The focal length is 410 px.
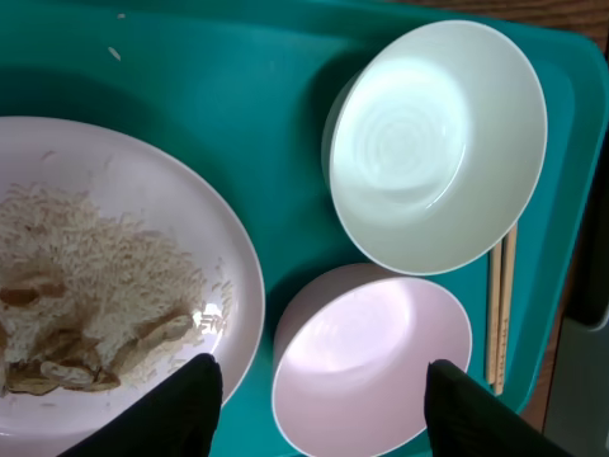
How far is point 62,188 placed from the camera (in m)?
0.187

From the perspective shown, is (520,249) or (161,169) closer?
(161,169)

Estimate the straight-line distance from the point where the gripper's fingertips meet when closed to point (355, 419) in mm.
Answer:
184

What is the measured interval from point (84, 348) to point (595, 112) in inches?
12.67

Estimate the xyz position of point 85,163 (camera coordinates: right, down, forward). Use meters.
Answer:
(-0.097, -0.029, 0.187)

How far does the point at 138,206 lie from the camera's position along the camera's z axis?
199 mm

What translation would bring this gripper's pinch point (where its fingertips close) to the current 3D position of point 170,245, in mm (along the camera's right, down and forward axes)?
(-70, -26, 114)

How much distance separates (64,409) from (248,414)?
103mm

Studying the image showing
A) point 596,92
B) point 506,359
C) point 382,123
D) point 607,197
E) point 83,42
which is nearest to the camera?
point 83,42

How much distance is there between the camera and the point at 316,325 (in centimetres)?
25.3

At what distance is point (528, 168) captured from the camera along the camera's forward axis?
0.680 ft

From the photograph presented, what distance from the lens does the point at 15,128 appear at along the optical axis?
168 mm

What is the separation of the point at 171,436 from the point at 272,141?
16.4cm

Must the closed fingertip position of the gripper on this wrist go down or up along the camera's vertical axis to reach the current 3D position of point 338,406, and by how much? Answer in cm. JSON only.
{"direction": "down", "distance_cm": 7.8}

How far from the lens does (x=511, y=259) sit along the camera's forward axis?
0.916 ft

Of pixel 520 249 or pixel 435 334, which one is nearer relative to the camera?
pixel 435 334

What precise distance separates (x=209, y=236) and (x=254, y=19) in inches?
4.16

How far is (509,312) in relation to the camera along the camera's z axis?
30.4 cm

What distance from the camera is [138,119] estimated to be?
19.2cm

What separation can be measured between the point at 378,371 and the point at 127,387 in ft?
0.504

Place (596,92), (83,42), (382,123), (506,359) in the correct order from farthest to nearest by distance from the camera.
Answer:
1. (506,359)
2. (596,92)
3. (382,123)
4. (83,42)

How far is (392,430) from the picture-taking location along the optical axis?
0.251 meters

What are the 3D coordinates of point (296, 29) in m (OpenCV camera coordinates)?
(-0.004, -0.095, 0.197)

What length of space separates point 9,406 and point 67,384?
0.043 meters

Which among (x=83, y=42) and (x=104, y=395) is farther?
(x=104, y=395)

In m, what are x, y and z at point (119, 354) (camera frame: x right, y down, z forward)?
(-0.091, 0.063, 0.208)

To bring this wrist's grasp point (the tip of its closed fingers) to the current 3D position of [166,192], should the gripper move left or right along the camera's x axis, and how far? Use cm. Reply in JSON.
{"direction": "left", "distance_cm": 6.9}
